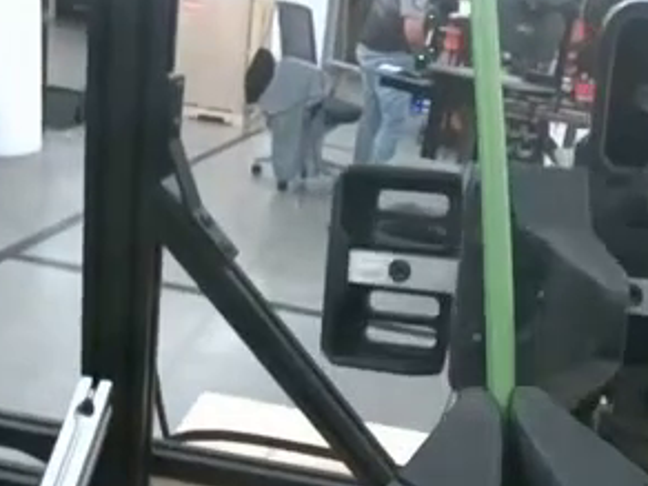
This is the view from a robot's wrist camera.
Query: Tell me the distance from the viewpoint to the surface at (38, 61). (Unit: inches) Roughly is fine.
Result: I'd say 162in.
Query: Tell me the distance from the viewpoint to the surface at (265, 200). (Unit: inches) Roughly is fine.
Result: I'd say 164in.
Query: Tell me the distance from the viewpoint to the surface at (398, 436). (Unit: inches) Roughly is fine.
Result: I'd say 24in.
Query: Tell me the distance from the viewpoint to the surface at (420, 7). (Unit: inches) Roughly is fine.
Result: I'd say 150in.
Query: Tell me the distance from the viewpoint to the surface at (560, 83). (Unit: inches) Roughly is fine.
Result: I'd say 134in.
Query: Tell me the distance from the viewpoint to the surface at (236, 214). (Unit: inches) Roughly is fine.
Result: I'd say 152in.
